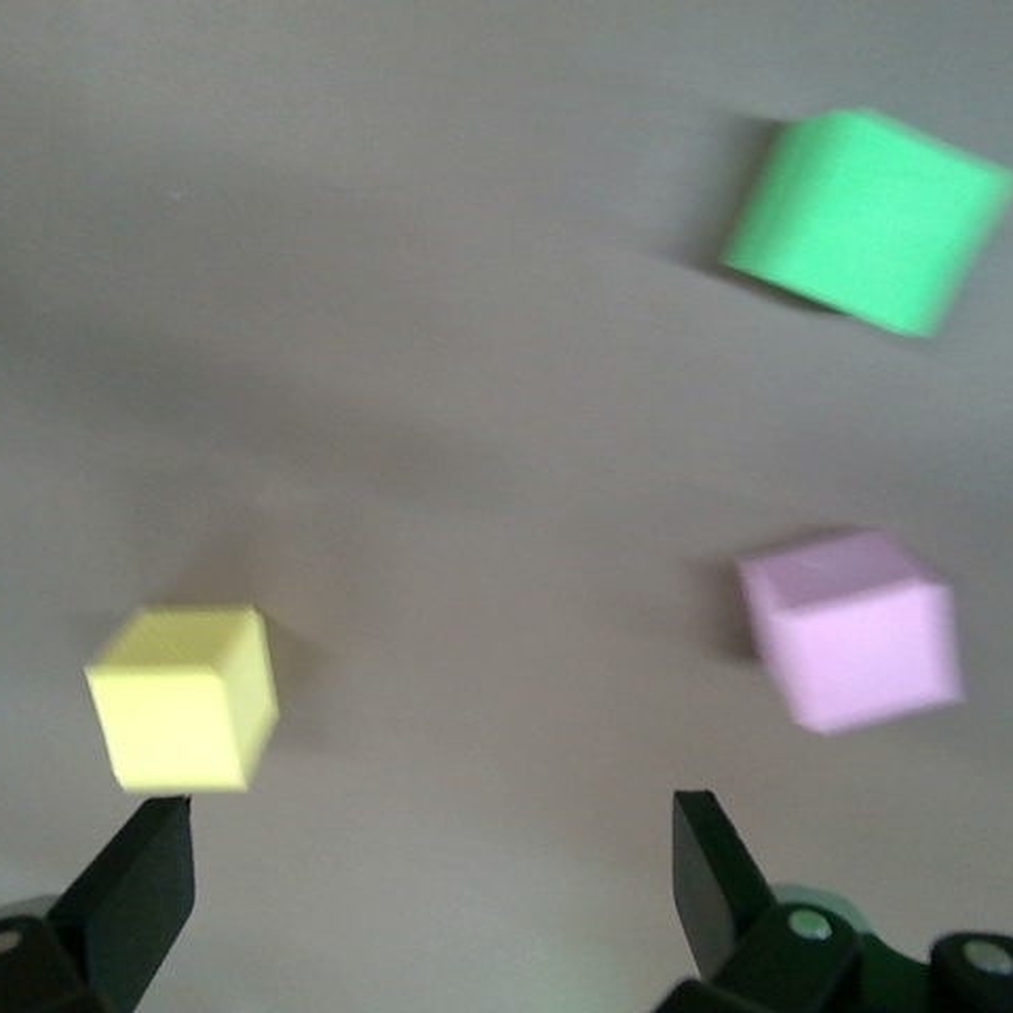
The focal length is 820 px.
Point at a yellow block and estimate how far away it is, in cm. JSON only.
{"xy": [182, 686], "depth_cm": 35.5}
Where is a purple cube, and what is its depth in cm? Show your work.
Pixel: (853, 621)
Opposite edges: (833, 536), (879, 720)
Size in the image = √((879 - 833)² + (720 - 536)²) = 190 px
True size ≈ 8.6 cm
Depth = focal length × true size / size in the image = 820 × 8.6 / 190 = 37.1 cm
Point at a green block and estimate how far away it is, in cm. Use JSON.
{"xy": [868, 220], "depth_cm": 28.9}
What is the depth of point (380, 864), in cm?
47.3
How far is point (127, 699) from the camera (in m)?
0.357
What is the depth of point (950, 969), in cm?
9.4
